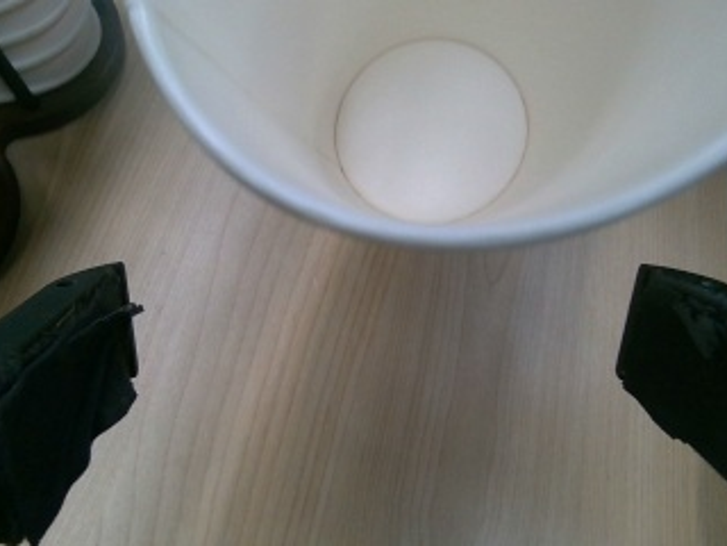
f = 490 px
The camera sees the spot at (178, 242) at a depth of 8.4 inches.
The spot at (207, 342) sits 7.9 inches from the camera.
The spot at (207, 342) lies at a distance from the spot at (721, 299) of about 6.9 inches.
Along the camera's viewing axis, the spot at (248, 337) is 8.1 inches out.
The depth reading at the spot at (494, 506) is 8.0 inches.
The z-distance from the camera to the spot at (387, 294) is 8.9 inches.
